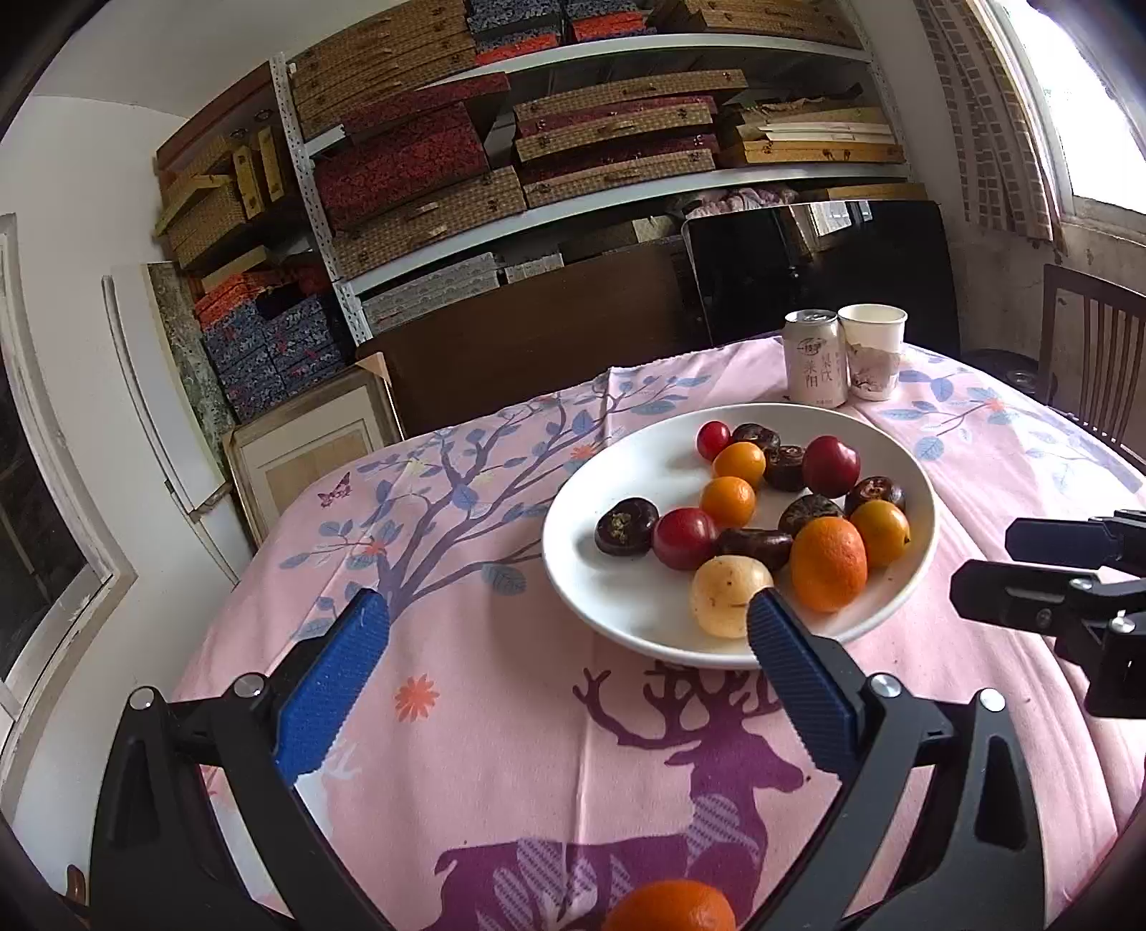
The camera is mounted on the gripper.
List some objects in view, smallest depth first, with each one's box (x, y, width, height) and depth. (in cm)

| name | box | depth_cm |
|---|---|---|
| orange fruit | [789, 516, 78, 96] | 17.7 |
| orange fruit | [850, 500, 60, 68] | 18.6 |
| yellow potato | [690, 555, 84, 84] | 19.0 |
| dark brown chestnut | [716, 529, 77, 43] | 20.8 |
| dark brown chestnut | [844, 476, 61, 40] | 22.8 |
| dark brown chestnut | [778, 493, 66, 45] | 23.4 |
| white plate | [542, 403, 395, 265] | 24.5 |
| orange fruit | [700, 476, 56, 53] | 25.8 |
| dark brown chestnut | [594, 498, 66, 58] | 27.9 |
| dark brown chestnut | [764, 445, 41, 47] | 28.1 |
| orange fruit | [713, 441, 53, 47] | 28.5 |
| dark brown chestnut | [730, 423, 51, 32] | 31.2 |
| white paper cup | [838, 304, 69, 96] | 31.9 |
| beverage can | [782, 309, 66, 99] | 35.4 |
| patterned storage box | [314, 102, 174, 129] | 83.2 |
| patterned storage box | [334, 168, 191, 110] | 97.4 |
| patterned storage box | [524, 149, 191, 59] | 97.4 |

